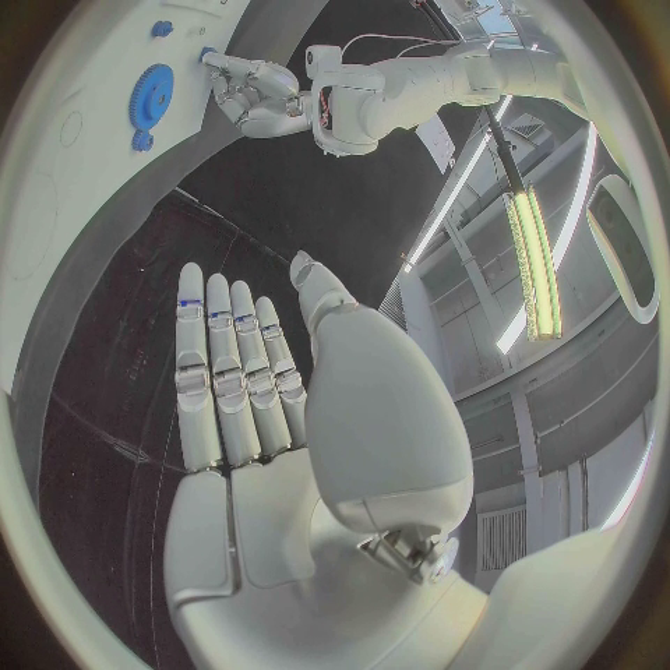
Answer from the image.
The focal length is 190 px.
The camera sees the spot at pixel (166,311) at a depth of 58.6 cm.
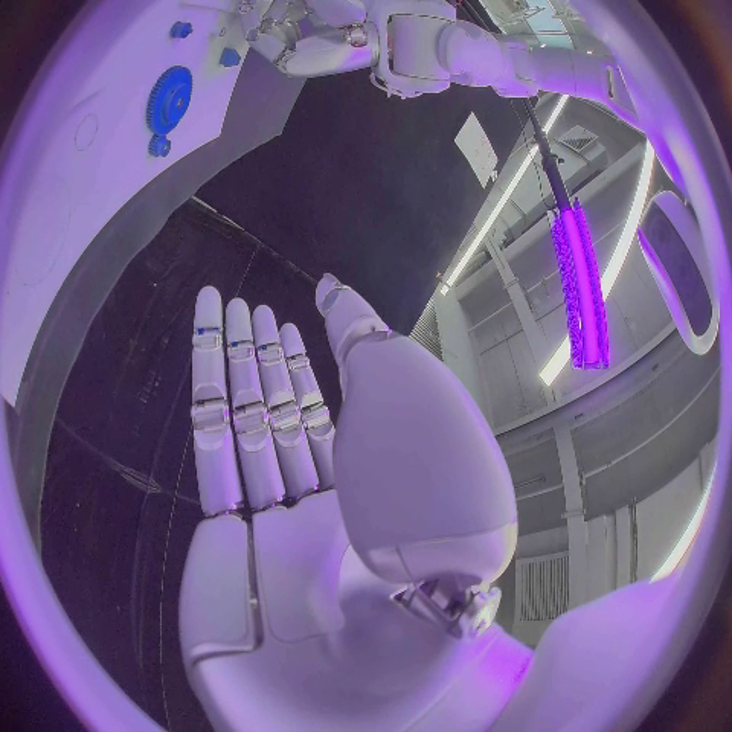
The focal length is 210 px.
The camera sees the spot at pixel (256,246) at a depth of 84.3 cm.
